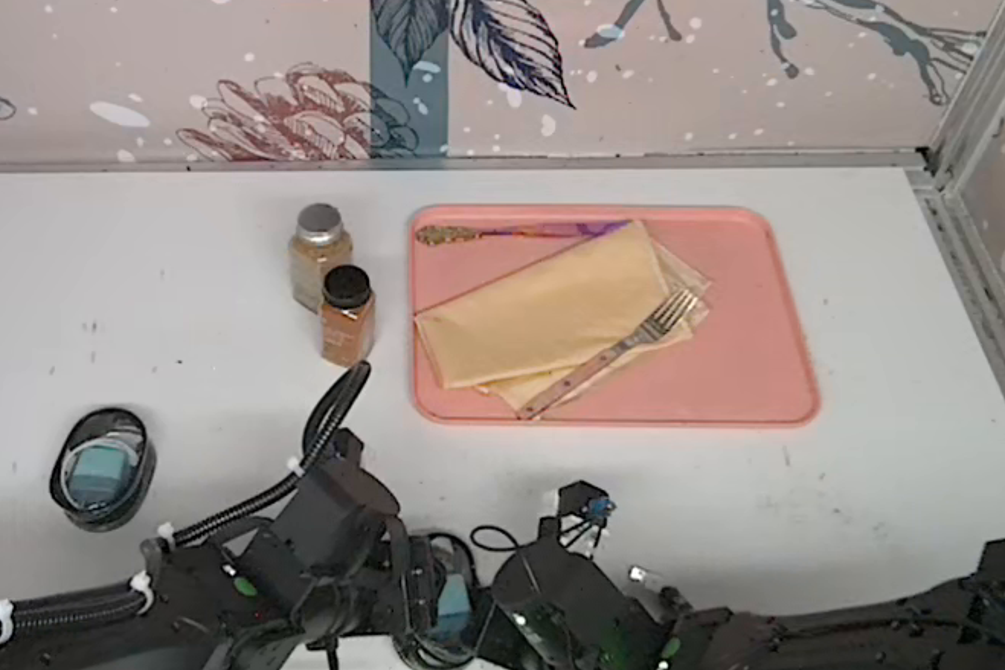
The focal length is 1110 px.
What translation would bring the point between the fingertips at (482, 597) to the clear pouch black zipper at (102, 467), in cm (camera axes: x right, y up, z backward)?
-32.4, 9.6, -5.5
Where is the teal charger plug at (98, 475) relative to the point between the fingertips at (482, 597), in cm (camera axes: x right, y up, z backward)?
-32.7, 9.0, -4.9
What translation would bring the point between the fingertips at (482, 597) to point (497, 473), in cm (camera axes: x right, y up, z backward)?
2.1, 8.7, -7.3
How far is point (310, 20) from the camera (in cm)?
114.0
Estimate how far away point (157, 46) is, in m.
1.153
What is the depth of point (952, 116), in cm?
121.6
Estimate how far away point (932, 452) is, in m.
0.998
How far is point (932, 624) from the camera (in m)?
0.520
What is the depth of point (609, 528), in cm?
83.1
